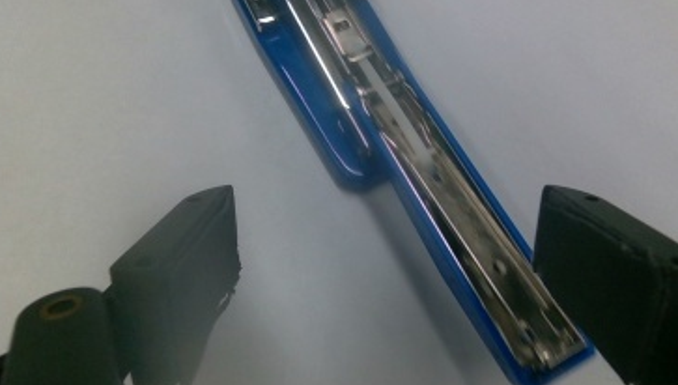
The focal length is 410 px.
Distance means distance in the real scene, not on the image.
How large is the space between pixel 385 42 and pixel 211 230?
0.109 meters

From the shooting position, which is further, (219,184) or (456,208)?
(219,184)

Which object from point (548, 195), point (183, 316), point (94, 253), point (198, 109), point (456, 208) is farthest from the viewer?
point (198, 109)

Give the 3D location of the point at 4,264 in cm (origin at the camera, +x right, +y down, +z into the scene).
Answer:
(-12.3, 2.6, 15.1)

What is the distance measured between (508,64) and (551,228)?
4.74 inches

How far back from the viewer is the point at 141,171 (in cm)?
16.5

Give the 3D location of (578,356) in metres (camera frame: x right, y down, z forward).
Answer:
(0.063, 0.043, 0.105)

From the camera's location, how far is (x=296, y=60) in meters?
0.171

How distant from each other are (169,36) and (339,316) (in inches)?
5.92

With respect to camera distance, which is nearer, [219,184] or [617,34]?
[219,184]

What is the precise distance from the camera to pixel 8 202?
0.526 ft

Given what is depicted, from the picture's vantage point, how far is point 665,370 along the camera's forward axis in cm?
6.6

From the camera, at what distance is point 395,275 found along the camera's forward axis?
0.486 ft

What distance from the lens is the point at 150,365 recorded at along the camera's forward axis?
0.065 metres

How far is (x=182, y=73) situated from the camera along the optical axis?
183 millimetres

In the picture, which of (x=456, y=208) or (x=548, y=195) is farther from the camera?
(x=456, y=208)

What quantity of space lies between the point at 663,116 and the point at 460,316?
0.129 meters

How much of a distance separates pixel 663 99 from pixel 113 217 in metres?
0.238

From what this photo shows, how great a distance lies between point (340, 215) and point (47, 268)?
0.110m

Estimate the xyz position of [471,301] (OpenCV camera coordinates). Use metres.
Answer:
(0.038, 0.031, 0.114)

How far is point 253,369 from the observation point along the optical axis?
13.7cm

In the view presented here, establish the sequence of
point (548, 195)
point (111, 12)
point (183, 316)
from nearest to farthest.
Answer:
point (183, 316), point (548, 195), point (111, 12)

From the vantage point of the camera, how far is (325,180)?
0.163m
